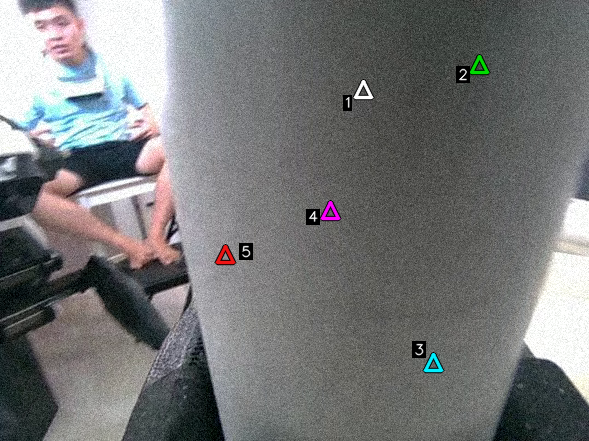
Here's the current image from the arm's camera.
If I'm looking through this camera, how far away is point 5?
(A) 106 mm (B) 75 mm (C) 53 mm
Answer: (C)
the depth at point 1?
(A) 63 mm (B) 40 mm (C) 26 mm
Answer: (B)
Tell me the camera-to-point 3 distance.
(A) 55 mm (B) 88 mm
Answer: (A)
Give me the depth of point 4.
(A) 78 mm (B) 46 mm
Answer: (B)
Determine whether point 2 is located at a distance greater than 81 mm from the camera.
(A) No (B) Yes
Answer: (A)
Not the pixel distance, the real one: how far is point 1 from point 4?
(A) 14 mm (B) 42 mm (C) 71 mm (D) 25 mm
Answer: (A)
